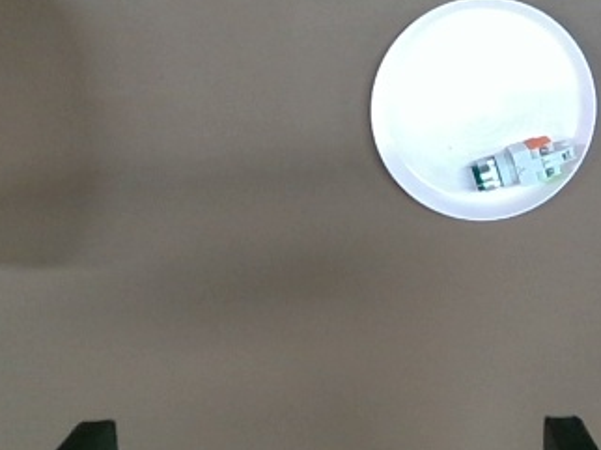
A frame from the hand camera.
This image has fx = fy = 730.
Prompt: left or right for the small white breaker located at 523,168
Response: Right

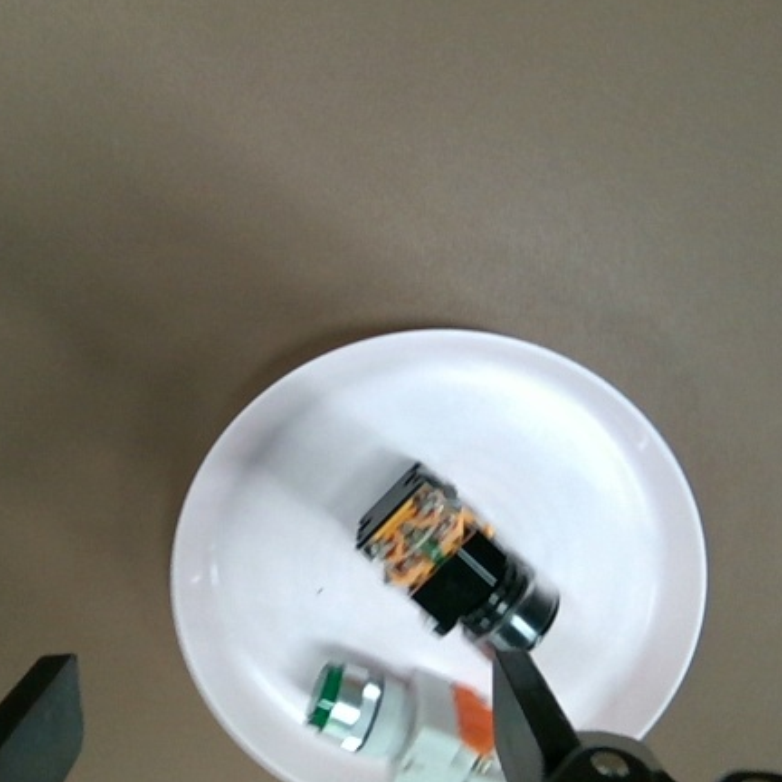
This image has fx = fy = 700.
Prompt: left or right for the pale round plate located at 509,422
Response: Right

